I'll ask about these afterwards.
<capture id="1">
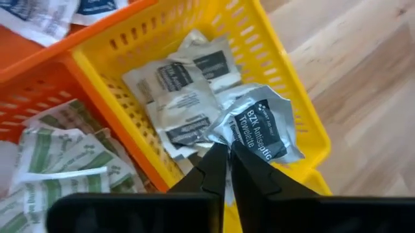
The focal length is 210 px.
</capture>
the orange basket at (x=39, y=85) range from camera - 11.0 centimeters
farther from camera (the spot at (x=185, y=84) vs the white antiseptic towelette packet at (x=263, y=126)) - the spot at (x=185, y=84)
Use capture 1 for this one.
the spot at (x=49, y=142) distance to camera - 11.6 centimeters
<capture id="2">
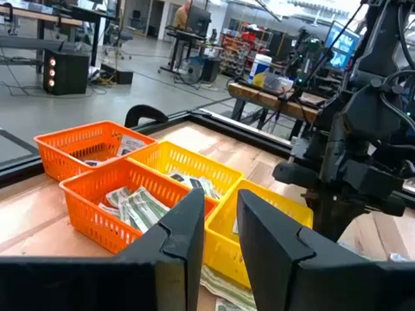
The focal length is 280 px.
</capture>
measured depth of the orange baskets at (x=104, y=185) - 36.6 centimeters
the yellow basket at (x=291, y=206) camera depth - 41.0 centimeters
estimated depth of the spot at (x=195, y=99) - 351.3 centimeters
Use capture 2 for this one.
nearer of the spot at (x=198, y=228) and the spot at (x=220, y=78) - the spot at (x=198, y=228)
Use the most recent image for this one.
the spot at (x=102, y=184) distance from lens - 36.4 centimeters
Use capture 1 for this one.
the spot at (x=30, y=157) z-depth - 11.4 centimeters
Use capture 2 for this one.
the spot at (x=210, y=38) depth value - 403.4 centimeters
